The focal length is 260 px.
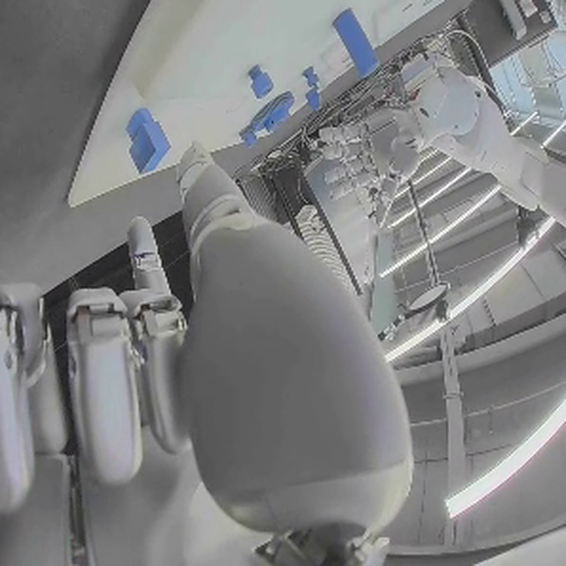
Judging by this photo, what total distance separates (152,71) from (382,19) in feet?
0.840

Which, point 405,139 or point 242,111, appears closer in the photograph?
point 242,111

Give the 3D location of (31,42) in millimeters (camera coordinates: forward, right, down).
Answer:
(40, -77, -65)

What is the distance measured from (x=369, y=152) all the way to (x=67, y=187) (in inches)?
16.70

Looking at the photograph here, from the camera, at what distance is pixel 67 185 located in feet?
0.423

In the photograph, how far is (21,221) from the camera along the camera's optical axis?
11.1 centimetres

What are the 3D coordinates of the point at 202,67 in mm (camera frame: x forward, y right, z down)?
(101, -34, -83)

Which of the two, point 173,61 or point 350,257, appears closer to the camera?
point 173,61

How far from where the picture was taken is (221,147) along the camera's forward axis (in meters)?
0.309

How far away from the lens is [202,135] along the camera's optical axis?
0.737 feet

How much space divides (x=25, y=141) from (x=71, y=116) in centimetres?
2.5

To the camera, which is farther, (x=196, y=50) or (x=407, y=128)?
(x=407, y=128)

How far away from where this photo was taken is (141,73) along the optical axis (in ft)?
0.276

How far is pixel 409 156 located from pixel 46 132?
452 mm

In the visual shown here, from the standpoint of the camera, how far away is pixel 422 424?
2.782m

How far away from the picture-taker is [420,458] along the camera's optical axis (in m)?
2.542

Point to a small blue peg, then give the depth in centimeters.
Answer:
(145, 139), 11.5 centimeters

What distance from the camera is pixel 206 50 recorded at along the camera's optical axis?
0.296ft
